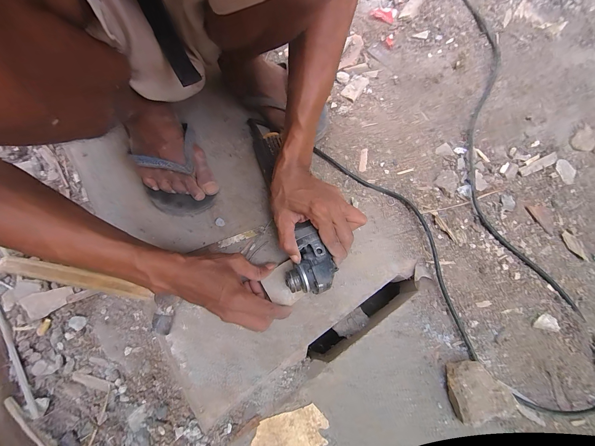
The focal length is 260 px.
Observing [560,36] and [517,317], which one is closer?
[517,317]

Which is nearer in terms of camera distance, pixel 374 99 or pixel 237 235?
pixel 237 235

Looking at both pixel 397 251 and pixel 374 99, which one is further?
pixel 374 99

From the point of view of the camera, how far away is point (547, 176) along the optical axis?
409 mm

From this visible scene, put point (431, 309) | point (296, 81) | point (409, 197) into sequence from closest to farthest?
1. point (296, 81)
2. point (431, 309)
3. point (409, 197)

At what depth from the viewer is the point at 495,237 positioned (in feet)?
1.31

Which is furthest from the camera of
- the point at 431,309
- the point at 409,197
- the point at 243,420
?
the point at 409,197

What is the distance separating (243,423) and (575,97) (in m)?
0.69

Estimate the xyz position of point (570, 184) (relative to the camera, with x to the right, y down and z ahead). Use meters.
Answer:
(0.420, -0.059, 0.401)

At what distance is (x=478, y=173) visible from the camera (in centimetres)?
41.9

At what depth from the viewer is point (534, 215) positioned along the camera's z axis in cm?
40.0

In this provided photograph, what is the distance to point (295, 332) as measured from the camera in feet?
1.21

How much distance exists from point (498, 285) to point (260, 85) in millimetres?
487

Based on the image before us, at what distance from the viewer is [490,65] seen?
17.59 inches

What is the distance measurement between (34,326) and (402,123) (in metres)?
0.67

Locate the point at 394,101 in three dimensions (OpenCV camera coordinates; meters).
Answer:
(0.182, -0.228, 0.486)

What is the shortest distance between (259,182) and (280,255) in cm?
13.4

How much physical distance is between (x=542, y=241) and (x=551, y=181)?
98 millimetres

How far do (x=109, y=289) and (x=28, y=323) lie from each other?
0.461ft

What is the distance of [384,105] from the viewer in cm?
48.7

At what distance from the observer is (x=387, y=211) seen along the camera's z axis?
0.43 meters

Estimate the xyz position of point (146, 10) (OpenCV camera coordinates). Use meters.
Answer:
(-0.146, -0.205, 0.251)

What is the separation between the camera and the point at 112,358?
14.44 inches
